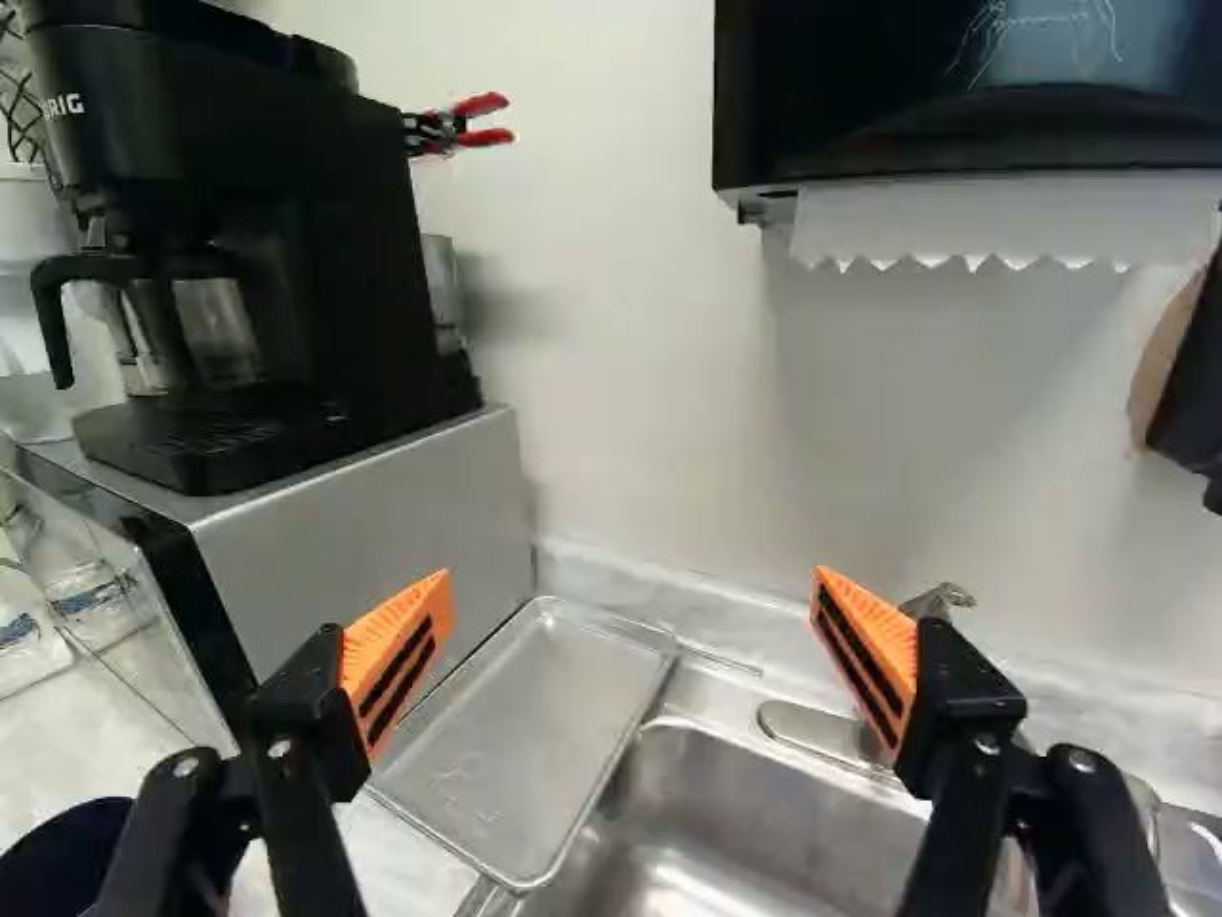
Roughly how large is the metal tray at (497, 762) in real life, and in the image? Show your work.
Actual span ≈ 31.9 cm
Edges: (445, 847), (593, 610)
Span in pixels = √((593 − 445)² + (847 − 610)²) = 279 px
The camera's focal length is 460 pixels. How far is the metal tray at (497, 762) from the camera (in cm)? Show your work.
Depth = focal length × actual span ÷ span in pixels = 460 × 31.9 ÷ 279 = 52.6 cm
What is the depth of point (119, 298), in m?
0.41
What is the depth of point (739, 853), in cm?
53.6
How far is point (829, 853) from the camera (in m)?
0.48
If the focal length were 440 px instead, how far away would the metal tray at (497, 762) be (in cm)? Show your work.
Depth = focal length × actual span ÷ span in pixels = 440 × 31.9 ÷ 279 = 50.3 cm
